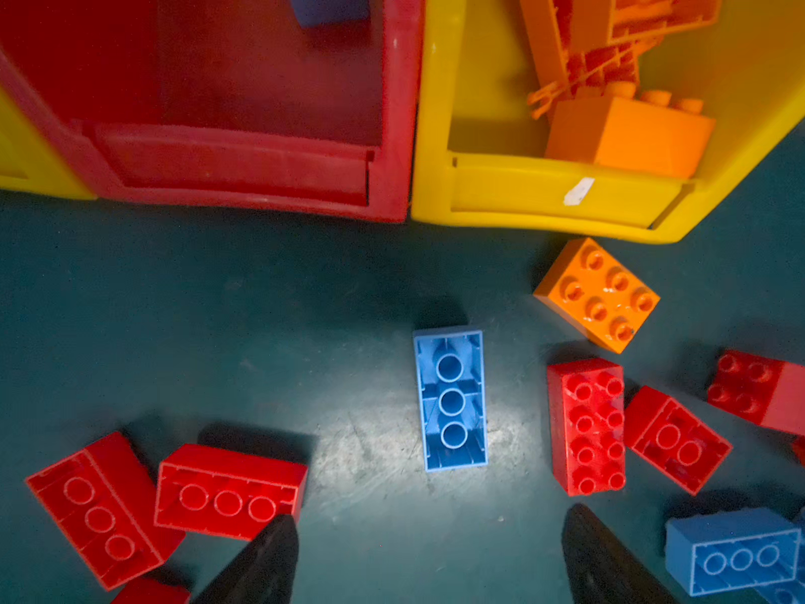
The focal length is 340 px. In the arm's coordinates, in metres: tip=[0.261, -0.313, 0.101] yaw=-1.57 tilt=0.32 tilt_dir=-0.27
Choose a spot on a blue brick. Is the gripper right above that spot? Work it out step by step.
Blue brick: pixel (451, 400)
Spot straight below the gripper: (406, 396)
Gap right in the picture ≈ 0.023 m
Gap up in the picture ≈ 0.003 m
Picture right, in the arm's axes = (cos(yaw), sin(yaw)) = (cos(-1.57), sin(-1.57)) = (0.001, -1.000)
Picture up, in the arm's axes = (-sin(yaw), cos(yaw)) = (1.000, 0.001)
Move = gap right × picture right + gap up × picture up = 0.023 × (0.001, -1.000) + 0.003 × (1.000, 0.001) = (0.003, -0.023) m
New position = tip + move = (0.261, -0.313) + (0.003, -0.023) = (0.264, -0.336) m
Length of the move = √(0.003² + (-0.023)²) = 0.023 m
Lined up (within 0.02 m)? 0.023 ≥ 0.02, so no
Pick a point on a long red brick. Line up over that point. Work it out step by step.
Long red brick: pixel (588, 426)
Spot straight below the gripper: (406, 396)
Gap right in the picture ≈ 0.093 m
Gap up in the picture ≈ -0.010 m
Picture right, in the arm's axes = (cos(yaw), sin(yaw)) = (cos(-1.57), sin(-1.57)) = (0.001, -1.000)
Picture up, in the arm's axes = (-sin(yaw), cos(yaw)) = (1.000, 0.001)
Move = gap right × picture right + gap up × picture up = 0.093 × (0.001, -1.000) + (-0.010) × (1.000, 0.001) = (-0.010, -0.093) m
New position = tip + move = (0.261, -0.313) + (-0.010, -0.093) = (0.251, -0.406) m
Length of the move = √((-0.010)² + (-0.093)²) = 0.094 m
Lined up before moving (within 0.02 m)? 0.094 ≥ 0.02, so no
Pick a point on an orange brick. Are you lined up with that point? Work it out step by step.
Orange brick: pixel (595, 292)
Spot straight below the gripper: (406, 396)
Gap right in the picture ≈ 0.093 m
Gap up in the picture ≈ 0.054 m
Picture right, in the arm's axes = (cos(yaw), sin(yaw)) = (cos(-1.57), sin(-1.57)) = (0.001, -1.000)
Picture up, in the arm's axes = (-sin(yaw), cos(yaw)) = (1.000, 0.001)
Move = gap right × picture right + gap up × picture up = 0.093 × (0.001, -1.000) + 0.054 × (1.000, 0.001) = (0.054, -0.093) m
New position = tip + move = (0.261, -0.313) + (0.054, -0.093) = (0.315, -0.406) m
Length of the move = √(0.054² + (-0.093)²) = 0.108 m
Lined up (within 0.02 m)? 0.108 ≥ 0.02, so no
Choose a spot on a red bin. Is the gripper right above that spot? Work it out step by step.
Red bin: pixel (240, 172)
Spot straight below the gripper: (406, 396)
Gap right in the picture ≈ -0.062 m
Gap up in the picture ≈ 0.098 m
Picture right, in the arm's axes = (cos(yaw), sin(yaw)) = (cos(-1.57), sin(-1.57)) = (0.001, -1.000)
Picture up, in the arm's axes = (-sin(yaw), cos(yaw)) = (1.000, 0.001)
Move = gap right × picture right + gap up × picture up = -0.062 × (0.001, -1.000) + 0.098 × (1.000, 0.001) = (0.098, 0.062) m
New position = tip + move = (0.261, -0.313) + (0.098, 0.062) = (0.359, -0.251) m
Length of the move = √(0.098² + 0.062²) = 0.116 m
Lined up (within 0.02 m)? 0.116 ≥ 0.02, so no
